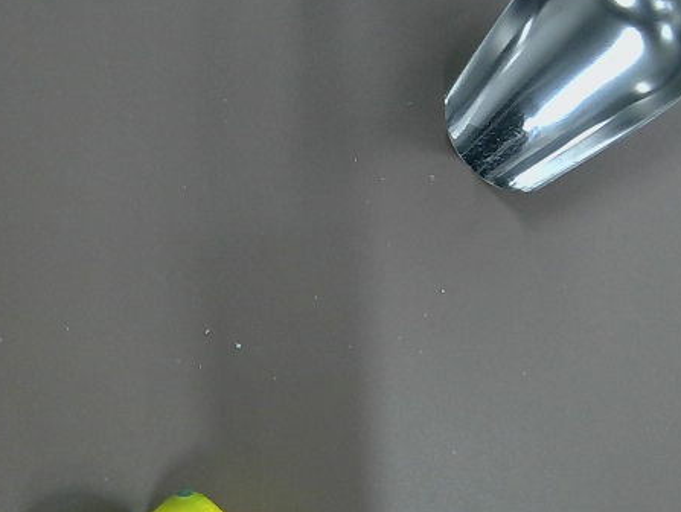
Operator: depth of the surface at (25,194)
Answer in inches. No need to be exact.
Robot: around 17 in
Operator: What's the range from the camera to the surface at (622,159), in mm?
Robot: around 375 mm
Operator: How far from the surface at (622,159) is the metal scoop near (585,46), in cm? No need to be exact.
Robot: around 6 cm
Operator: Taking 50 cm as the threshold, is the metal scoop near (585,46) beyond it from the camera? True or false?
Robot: false
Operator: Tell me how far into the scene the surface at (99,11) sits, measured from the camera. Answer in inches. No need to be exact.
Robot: around 16 in
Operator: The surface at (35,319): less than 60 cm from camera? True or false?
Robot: true
